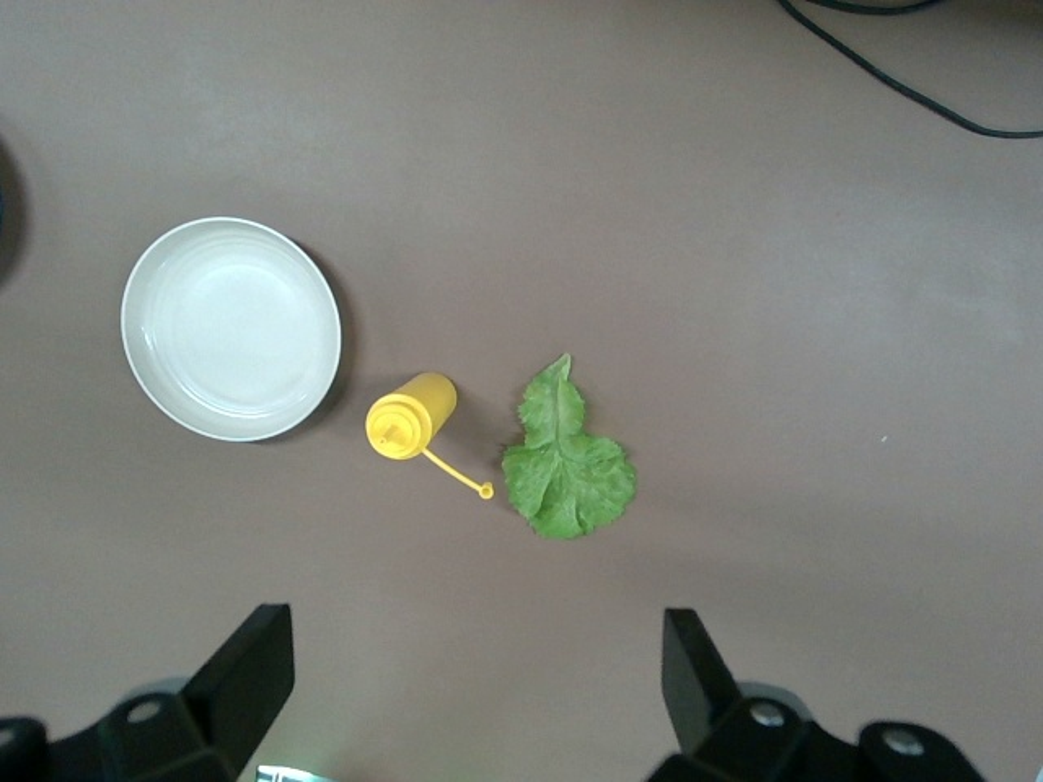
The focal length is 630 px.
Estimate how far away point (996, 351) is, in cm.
56.0
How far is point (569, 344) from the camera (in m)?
0.573
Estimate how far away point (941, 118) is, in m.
0.529
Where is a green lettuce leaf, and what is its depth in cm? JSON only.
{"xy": [571, 476], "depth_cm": 57.8}
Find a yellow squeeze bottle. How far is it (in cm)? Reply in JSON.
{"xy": [403, 419], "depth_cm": 43.3}
